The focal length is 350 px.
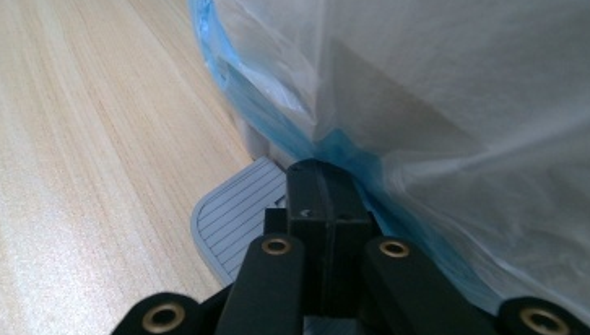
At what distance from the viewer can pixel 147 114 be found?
0.140m

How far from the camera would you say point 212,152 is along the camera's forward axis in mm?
134

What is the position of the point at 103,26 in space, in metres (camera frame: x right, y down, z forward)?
(-0.094, -0.069, 0.167)

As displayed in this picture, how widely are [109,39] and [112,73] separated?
2.4 centimetres

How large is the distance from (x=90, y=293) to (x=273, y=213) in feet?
0.204

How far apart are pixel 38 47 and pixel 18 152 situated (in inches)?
2.35

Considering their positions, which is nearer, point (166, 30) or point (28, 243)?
point (28, 243)

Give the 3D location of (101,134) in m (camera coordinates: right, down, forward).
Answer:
(-0.075, -0.013, 0.132)

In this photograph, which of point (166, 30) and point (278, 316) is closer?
point (278, 316)

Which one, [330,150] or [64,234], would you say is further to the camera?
[64,234]

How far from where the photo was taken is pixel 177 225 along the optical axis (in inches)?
4.57

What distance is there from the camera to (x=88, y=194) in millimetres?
118

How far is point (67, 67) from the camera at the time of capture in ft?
0.490

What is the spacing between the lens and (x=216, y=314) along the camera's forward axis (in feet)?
0.202

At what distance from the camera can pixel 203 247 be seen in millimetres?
107

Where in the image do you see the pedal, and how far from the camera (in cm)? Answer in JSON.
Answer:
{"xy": [231, 217], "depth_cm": 11.1}

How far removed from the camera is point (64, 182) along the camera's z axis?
119mm

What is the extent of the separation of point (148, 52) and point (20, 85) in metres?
0.054
